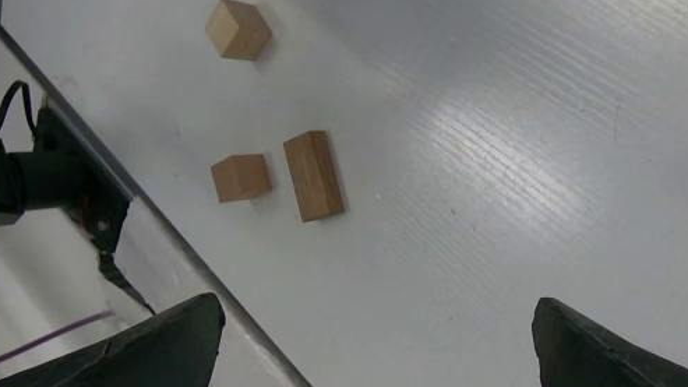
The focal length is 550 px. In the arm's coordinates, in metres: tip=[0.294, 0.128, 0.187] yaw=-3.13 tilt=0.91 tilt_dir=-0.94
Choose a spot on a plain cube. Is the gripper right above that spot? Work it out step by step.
Plain cube: at (239, 32)
Where the gripper would land: (587, 226)
Offset right in the picture ≈ -0.240 m
Offset up in the picture ≈ 0.118 m
Picture right, in the arm's axes = (cos(yaw), sin(yaw)) = (cos(-3.13), sin(-3.13)) = (-1.000, -0.012)
Picture up, in the arm's axes = (-sin(yaw), cos(yaw)) = (0.012, -1.000)
Move = offset right × picture right + offset up × picture up = -0.240 × (-1.000, -0.012) + 0.118 × (0.012, -1.000) = (0.241, -0.115) m
Target = tip + move = (0.294, 0.128) + (0.241, -0.115) = (0.535, 0.013) m
Length of the move = √(0.241² + (-0.115)²) = 0.267 m
Lined up (within 0.02 m)? 0.267 ≥ 0.02, so no
